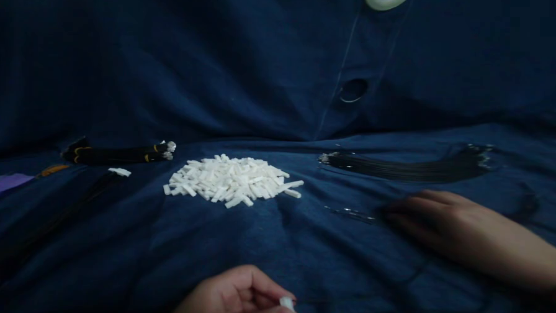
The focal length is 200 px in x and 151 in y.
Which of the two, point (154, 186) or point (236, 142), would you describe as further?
point (236, 142)

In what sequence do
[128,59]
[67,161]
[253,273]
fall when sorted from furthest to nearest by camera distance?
1. [67,161]
2. [128,59]
3. [253,273]

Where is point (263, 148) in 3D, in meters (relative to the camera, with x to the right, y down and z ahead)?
(-0.033, -0.025, 0.455)

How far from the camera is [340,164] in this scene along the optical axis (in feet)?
1.376

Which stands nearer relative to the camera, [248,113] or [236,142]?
[248,113]

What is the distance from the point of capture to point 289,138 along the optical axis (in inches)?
17.70

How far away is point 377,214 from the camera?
12.19 inches

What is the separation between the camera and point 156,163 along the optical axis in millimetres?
386

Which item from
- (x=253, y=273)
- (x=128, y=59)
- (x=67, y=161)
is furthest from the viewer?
(x=67, y=161)

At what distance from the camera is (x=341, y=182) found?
0.372 meters

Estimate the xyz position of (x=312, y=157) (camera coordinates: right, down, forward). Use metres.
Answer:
(0.065, 0.004, 0.439)

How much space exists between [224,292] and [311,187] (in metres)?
0.237

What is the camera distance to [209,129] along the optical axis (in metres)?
0.412

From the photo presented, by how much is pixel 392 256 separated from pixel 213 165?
28.4 centimetres

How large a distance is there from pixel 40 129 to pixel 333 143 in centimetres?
65.7

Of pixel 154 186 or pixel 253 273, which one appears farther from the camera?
pixel 154 186

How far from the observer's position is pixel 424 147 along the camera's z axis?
496 mm

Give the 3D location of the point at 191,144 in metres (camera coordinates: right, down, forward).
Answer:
(-0.202, -0.040, 0.433)

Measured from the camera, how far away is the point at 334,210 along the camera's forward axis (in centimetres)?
30.3

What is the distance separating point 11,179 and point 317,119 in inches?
25.27

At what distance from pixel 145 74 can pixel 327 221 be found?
1.448 feet

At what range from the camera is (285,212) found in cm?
28.8

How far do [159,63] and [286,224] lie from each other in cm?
40.7
